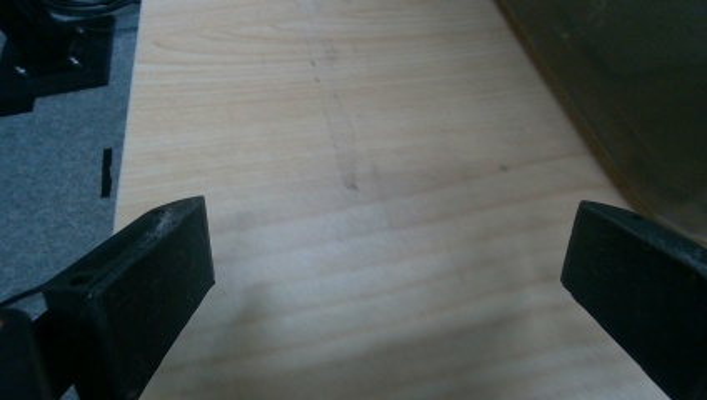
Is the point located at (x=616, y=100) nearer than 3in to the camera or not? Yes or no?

No.

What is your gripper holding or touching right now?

Nothing, it's empty.

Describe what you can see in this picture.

Two black gripper fingers are spread apart over a light wood-grain surface, with grey carpet and black equipment on the left and a dark panel-like object at the upper right.

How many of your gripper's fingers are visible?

Two gripper fingers are visible.

